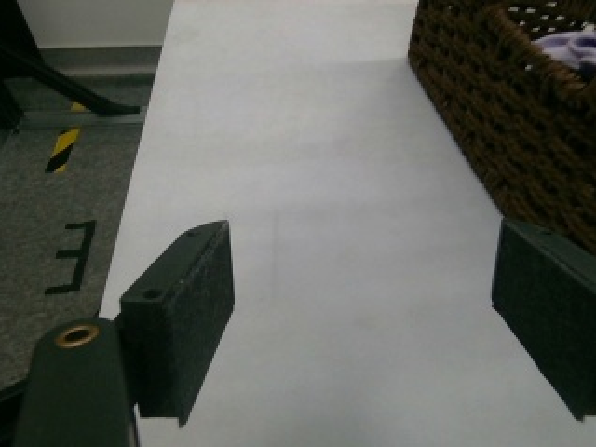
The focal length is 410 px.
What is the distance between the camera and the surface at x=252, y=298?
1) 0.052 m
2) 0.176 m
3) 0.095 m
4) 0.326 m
2) 0.176 m
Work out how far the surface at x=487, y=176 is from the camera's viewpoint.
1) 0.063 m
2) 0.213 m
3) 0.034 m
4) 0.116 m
2) 0.213 m
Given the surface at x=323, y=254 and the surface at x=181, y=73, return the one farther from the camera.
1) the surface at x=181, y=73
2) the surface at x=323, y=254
1) the surface at x=181, y=73
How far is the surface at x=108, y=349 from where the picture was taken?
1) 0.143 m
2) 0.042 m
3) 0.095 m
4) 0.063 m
4) 0.063 m
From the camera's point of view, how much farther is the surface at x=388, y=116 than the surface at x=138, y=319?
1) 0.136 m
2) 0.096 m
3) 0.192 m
3) 0.192 m
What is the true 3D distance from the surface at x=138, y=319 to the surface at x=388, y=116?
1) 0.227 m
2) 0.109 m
1) 0.227 m
